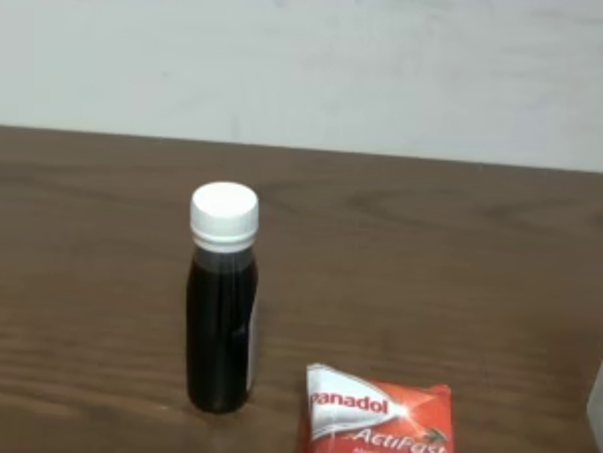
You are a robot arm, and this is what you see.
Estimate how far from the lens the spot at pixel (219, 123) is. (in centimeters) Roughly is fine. About 59 centimetres
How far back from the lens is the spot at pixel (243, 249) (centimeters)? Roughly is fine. About 29 centimetres
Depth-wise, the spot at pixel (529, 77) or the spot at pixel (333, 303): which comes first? The spot at pixel (333, 303)
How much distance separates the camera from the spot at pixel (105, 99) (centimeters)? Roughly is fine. About 58 centimetres
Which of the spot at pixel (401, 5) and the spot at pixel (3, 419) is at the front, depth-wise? The spot at pixel (3, 419)
